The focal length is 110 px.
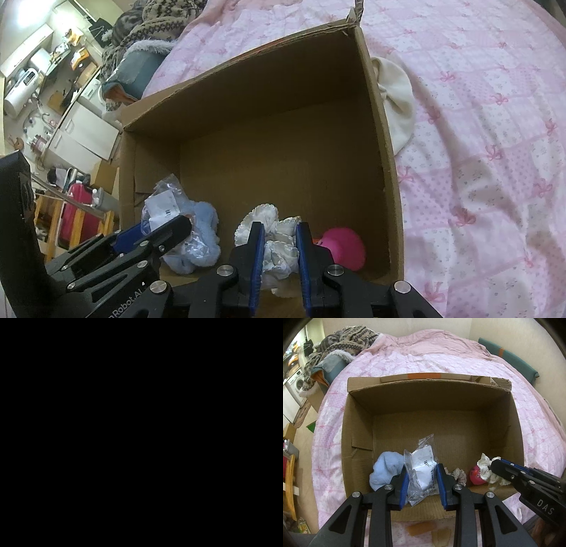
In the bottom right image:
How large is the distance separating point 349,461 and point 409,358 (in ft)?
2.36

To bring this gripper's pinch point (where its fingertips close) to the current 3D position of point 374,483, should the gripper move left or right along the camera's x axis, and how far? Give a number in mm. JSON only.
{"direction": "left", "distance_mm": 72}

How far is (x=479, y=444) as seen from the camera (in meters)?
0.22

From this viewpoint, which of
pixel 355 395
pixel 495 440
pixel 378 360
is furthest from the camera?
pixel 378 360

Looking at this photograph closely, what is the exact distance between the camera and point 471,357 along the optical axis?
26.88 inches

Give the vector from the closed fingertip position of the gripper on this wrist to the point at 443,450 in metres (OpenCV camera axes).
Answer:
(0.041, -0.009, 0.089)

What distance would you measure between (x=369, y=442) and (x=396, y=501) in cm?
17.0

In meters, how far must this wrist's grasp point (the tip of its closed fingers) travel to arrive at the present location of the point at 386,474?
0.06

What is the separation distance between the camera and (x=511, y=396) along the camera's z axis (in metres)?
0.14

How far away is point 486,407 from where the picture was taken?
0.21 metres

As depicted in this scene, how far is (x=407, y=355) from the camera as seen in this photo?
0.60m

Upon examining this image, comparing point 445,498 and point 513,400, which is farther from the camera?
point 513,400

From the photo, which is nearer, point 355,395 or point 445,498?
point 445,498

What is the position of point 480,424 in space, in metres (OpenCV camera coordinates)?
(0.137, -0.030, 0.232)

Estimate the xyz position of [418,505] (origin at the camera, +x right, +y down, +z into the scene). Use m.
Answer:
(-0.008, 0.107, 0.147)

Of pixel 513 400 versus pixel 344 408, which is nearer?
pixel 513 400

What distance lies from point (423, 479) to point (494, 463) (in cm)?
9.2

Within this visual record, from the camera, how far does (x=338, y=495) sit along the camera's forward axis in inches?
6.49

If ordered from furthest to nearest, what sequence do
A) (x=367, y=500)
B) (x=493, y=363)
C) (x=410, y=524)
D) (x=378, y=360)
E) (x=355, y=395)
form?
(x=493, y=363), (x=378, y=360), (x=410, y=524), (x=355, y=395), (x=367, y=500)

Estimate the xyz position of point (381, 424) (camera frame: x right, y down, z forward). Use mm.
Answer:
(-91, -29, 226)

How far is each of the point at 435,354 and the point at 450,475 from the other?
86.4 cm

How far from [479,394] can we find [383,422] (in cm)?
20.0

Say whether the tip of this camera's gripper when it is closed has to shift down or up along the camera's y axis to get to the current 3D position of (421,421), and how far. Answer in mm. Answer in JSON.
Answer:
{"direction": "up", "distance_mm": 70}

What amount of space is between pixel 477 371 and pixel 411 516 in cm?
68.9

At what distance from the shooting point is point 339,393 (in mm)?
275

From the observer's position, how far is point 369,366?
0.42 metres

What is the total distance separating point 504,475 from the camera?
96 millimetres
